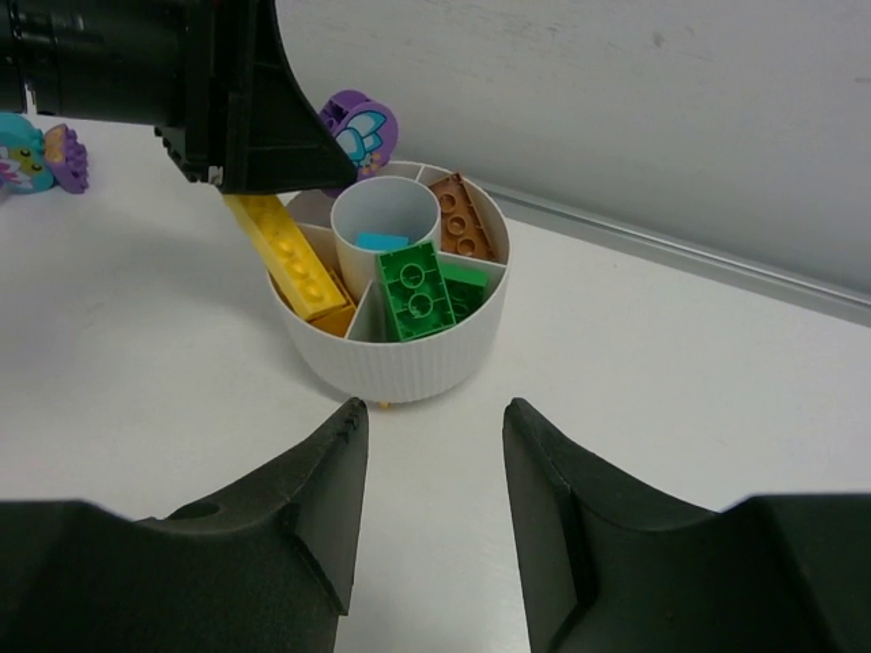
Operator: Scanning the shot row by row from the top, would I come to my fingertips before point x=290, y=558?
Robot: Yes.
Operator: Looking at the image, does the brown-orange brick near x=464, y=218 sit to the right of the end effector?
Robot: Yes.
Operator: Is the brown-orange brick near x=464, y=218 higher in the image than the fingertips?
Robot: Yes.
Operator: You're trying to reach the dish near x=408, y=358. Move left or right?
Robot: For the dish, it's left.
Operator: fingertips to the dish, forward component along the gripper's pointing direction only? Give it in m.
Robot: Looks like 0.104 m.
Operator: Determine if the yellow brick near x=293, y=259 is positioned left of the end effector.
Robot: Yes.
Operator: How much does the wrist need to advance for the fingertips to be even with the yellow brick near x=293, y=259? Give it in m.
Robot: Estimated 0.159 m.
